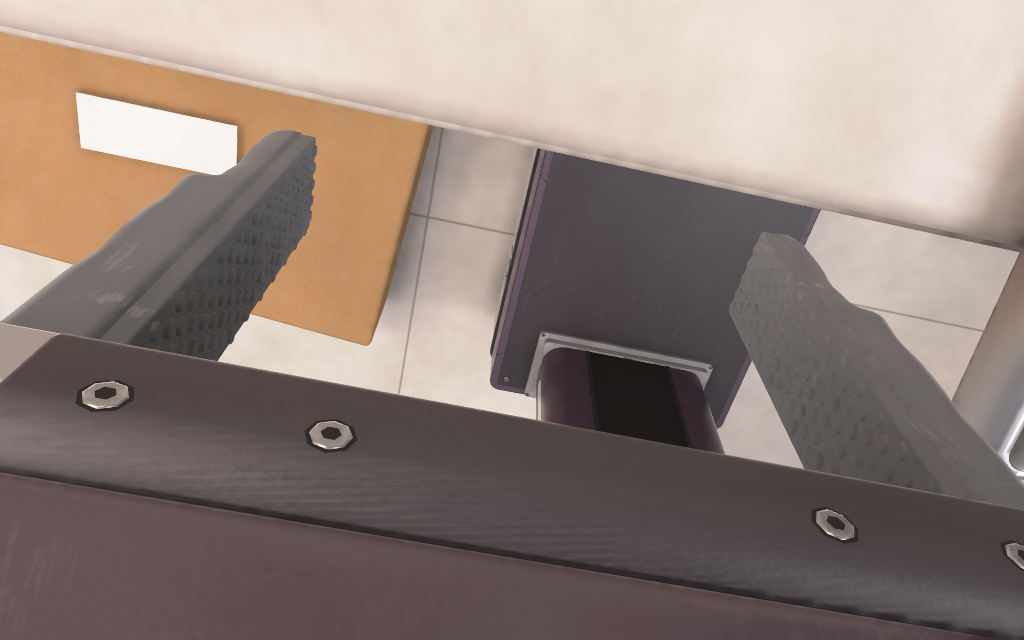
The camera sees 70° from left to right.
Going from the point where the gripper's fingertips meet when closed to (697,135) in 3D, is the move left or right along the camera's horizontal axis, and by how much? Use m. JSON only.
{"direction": "right", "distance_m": 0.057}

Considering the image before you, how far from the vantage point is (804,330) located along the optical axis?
15.0 centimetres

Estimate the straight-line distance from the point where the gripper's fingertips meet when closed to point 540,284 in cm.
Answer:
89.2

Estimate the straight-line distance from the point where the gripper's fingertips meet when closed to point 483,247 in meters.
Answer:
1.14

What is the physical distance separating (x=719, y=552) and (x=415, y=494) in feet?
0.09

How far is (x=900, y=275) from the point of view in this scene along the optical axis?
1321mm

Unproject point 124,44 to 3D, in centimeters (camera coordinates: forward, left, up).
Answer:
(23.8, 12.6, 9.0)

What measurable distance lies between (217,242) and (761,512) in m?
0.09

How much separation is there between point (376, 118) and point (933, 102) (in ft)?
2.86

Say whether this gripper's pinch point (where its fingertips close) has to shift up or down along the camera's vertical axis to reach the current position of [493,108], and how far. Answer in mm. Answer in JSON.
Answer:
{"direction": "up", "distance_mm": 48}

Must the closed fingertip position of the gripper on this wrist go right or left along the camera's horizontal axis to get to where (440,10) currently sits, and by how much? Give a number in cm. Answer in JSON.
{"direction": "left", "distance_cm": 2.8}

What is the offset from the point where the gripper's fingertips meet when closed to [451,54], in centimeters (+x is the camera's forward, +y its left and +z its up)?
(5.1, 2.5, 6.2)

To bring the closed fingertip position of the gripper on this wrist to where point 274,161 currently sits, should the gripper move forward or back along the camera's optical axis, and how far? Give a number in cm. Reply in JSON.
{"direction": "back", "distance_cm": 3.0}

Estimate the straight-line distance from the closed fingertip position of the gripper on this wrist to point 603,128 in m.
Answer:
0.08

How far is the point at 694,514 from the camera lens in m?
0.07

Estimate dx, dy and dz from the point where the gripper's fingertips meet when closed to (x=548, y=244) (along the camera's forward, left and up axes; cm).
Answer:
(85.8, -4.7, 8.5)

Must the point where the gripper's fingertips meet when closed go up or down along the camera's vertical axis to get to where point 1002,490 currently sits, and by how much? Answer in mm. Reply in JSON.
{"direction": "down", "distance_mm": 47}

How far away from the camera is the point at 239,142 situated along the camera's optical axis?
1041mm

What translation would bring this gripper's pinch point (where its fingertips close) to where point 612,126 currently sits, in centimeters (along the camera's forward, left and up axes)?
(6.1, -2.8, 4.2)

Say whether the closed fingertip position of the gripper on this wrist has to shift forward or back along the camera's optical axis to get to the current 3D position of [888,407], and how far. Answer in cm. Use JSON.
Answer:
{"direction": "back", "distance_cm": 6.5}
